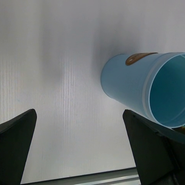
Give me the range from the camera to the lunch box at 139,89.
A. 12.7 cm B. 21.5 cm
B

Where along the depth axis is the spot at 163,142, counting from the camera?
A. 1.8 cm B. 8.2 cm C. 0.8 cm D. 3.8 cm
B

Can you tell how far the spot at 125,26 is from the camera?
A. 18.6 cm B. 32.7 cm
B

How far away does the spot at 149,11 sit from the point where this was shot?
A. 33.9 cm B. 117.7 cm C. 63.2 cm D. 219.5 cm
A

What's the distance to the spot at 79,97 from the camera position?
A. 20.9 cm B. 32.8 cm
B

